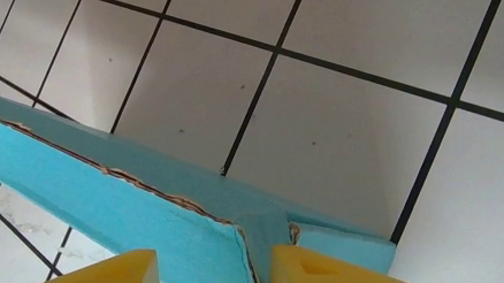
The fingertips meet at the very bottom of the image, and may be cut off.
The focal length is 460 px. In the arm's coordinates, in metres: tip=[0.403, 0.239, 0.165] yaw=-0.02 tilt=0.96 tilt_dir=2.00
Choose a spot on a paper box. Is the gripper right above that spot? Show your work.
Paper box: at (211, 226)
Where the gripper would land: (251, 271)
Error right in the picture ≈ -0.010 m
Error up in the picture ≈ 0.011 m
Picture right, in the arm's axes = (cos(yaw), sin(yaw)) = (cos(-0.02), sin(-0.02)) = (1.000, -0.020)
Picture up, in the arm's axes = (-sin(yaw), cos(yaw)) = (0.020, 1.000)
Move = error right · picture right + error up · picture up = -0.010 · (1.000, -0.020) + 0.011 · (0.020, 1.000) = (-0.010, 0.011) m
Goal = tip + move = (0.403, 0.239) + (-0.010, 0.011) = (0.393, 0.250) m
Distance to move = √((-0.010)² + 0.011²) = 0.015 m
Lined up (within 0.02 m)? 0.015 < 0.02, so yes
